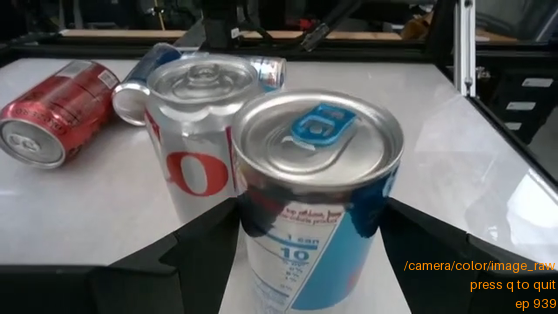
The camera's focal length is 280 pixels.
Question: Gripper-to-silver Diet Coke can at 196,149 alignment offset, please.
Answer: Move the gripper 5.0 cm to the left and 1.4 cm up.

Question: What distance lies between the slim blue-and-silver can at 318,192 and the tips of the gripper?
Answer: 3.6 cm, roughly.

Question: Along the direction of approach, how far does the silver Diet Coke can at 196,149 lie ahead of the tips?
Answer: Around 3.1 cm forward.

